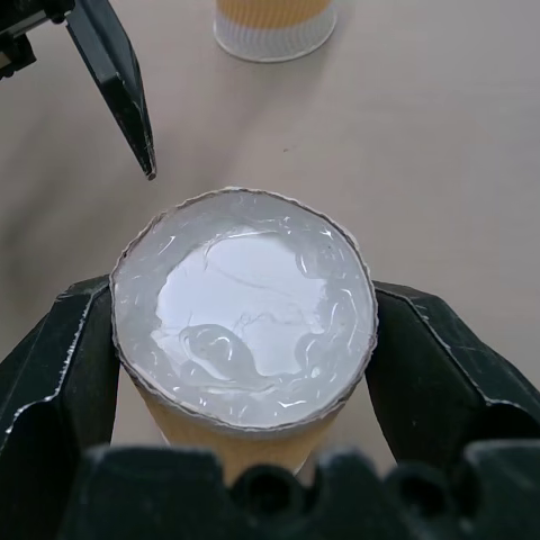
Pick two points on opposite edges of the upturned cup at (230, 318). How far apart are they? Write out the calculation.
Actual size ≈ 5.3 cm
Opposite edges: (125, 250), (349, 395)
Size in pixels = √((349 − 125)² + (395 − 250)²) = 267 px
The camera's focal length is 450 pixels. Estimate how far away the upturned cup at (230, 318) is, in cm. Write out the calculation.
Depth = focal length × actual size ÷ size in pixels = 450 × 5.3 ÷ 267 = 8.9 cm
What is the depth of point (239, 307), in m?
0.090
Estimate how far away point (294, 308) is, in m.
0.088
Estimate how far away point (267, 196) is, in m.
0.102
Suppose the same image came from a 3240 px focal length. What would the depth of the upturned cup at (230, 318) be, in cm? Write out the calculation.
Depth = focal length × actual size ÷ size in pixels = 3240 × 5.3 ÷ 267 = 64.3 cm
